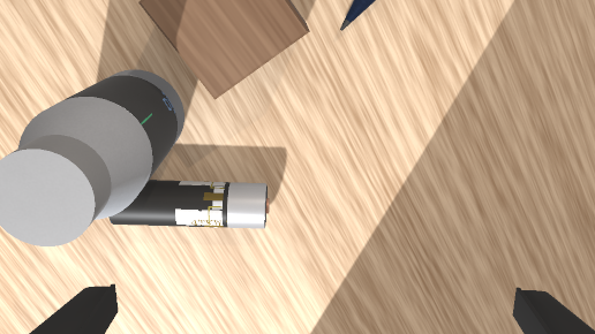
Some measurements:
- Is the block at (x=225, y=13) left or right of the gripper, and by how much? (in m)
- 0.031 m to the left
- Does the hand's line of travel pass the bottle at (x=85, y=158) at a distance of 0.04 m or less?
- nope
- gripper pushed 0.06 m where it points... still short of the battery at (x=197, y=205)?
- yep
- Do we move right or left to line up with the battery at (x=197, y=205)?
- left
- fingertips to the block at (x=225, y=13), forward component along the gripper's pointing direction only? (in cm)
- approximately 8.1 cm
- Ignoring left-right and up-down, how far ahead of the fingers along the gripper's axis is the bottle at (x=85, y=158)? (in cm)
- approximately 3.7 cm
